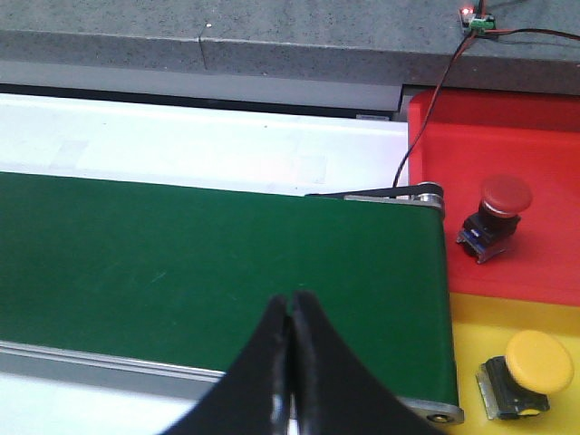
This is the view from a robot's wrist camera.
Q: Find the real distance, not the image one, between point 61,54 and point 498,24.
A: Straight line: 48.3 cm.
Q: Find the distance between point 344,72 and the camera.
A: Approximately 47.3 cm.
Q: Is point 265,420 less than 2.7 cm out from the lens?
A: No
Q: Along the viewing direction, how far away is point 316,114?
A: I'd estimate 53.9 cm.
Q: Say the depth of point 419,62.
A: I'd say 44.9 cm.
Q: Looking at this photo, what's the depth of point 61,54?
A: Roughly 51.6 cm.
